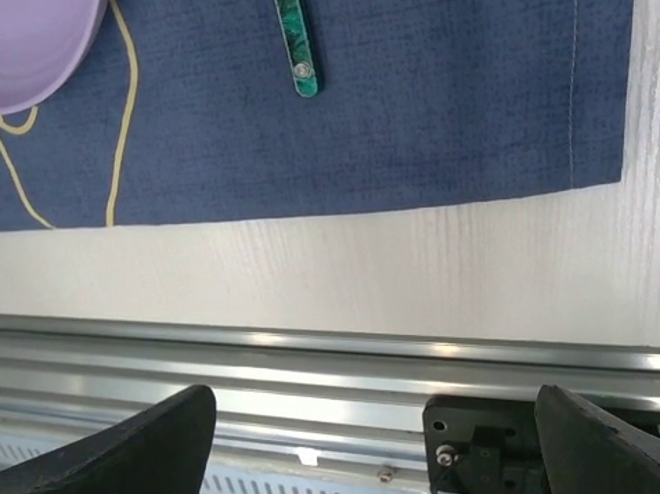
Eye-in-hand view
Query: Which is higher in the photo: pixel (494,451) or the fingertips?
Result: the fingertips
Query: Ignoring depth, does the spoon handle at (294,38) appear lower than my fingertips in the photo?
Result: no
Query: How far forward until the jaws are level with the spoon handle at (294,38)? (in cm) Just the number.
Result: 15.7
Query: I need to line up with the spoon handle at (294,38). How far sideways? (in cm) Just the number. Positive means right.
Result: -3.5
